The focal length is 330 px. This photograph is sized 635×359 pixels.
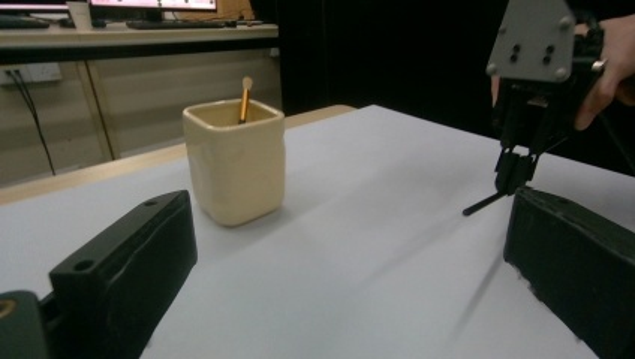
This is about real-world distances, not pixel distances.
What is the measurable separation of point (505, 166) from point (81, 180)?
520 millimetres

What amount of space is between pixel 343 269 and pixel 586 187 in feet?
1.279

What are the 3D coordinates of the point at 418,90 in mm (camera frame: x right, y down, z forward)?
(372, -330, 1201)

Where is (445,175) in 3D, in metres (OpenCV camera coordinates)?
(0.183, -0.005, 0.467)

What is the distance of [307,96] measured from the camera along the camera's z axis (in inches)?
63.57

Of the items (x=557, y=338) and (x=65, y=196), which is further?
(x=65, y=196)

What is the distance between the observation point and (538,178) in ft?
1.526

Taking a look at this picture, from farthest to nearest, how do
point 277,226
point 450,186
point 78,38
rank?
point 78,38 > point 450,186 > point 277,226

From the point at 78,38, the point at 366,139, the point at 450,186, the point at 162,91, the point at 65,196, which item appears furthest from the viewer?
the point at 162,91

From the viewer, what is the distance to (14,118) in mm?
1114

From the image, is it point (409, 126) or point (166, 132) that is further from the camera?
point (166, 132)

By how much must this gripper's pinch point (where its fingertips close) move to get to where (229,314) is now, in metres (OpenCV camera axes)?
(-0.077, 0.096, 0.132)

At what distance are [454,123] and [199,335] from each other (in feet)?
3.604

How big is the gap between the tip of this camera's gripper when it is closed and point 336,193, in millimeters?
296

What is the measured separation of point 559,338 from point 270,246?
0.245 meters

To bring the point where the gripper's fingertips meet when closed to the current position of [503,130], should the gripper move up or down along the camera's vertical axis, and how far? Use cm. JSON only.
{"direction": "up", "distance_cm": 5.3}

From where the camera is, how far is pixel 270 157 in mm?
324

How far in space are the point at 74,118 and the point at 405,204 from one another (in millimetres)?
1379

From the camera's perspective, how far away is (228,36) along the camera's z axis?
1.549 metres

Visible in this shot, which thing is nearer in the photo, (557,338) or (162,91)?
(557,338)

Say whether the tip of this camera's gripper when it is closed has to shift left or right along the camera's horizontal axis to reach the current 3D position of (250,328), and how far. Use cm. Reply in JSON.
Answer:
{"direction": "left", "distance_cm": 5.9}

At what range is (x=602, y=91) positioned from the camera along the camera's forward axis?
258 mm

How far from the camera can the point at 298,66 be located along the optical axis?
1.517 metres

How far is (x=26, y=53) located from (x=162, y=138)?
29.40 inches

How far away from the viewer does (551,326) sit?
0.819ft

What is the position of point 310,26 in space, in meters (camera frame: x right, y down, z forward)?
(-0.033, -0.700, 1.477)

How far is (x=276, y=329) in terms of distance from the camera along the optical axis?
237 millimetres
